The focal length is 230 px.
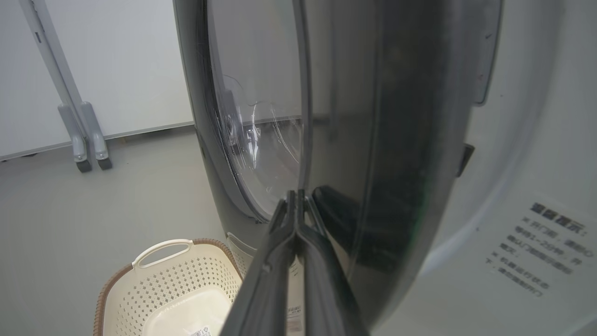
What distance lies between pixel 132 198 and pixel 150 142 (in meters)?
0.456

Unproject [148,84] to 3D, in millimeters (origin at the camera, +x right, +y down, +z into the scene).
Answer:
(-680, -388, 1047)

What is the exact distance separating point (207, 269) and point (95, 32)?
3.411ft

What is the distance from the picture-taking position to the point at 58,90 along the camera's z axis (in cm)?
87.8

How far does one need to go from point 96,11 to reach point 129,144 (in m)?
0.557

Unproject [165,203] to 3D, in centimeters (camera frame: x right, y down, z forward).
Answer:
(-44.3, 11.7, 77.7)

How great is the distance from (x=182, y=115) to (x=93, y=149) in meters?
0.412

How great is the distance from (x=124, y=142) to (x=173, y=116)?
0.262 meters

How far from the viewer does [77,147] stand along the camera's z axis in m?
0.949

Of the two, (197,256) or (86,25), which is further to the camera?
(86,25)

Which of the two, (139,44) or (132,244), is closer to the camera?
(132,244)

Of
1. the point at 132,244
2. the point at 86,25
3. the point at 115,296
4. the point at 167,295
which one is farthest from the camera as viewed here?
the point at 86,25

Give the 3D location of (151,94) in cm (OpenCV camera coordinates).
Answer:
(-68.0, -35.1, 107.4)

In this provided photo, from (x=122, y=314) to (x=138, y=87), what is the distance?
0.973 m

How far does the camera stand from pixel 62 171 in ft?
2.865

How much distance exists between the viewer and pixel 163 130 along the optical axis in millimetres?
1268

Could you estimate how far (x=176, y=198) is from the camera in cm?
80.4

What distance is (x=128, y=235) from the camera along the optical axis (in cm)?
64.6

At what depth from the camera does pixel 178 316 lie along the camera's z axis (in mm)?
473

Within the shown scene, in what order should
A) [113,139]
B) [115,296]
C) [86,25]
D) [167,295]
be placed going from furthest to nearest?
[113,139]
[86,25]
[167,295]
[115,296]

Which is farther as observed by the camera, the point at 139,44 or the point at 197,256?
the point at 139,44

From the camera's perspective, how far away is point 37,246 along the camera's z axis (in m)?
0.576

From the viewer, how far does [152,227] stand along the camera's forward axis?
0.682m
